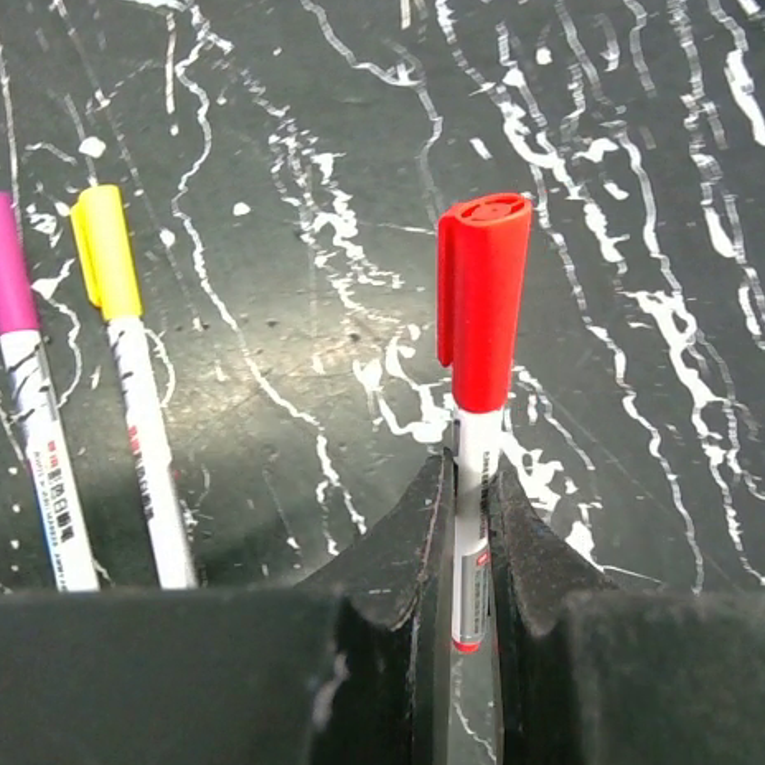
[request] If this photo were flipped top-to-bottom, which side of the red pen cap at (485, 229) would the yellow cap at (98, 216) be on: left or right?
(A) right
(B) left
[reply] B
[request] Suppose a lens blur is added that grows stronger with distance from the camera. Which of the red pen cap at (485, 229) or the yellow cap at (98, 216) would be more blurred?
(A) the yellow cap
(B) the red pen cap
[reply] A
[request] To group a napkin with the yellow cap at (98, 216), which side of the photo, left or right, should it be placed on?
(A) right
(B) left
[reply] B
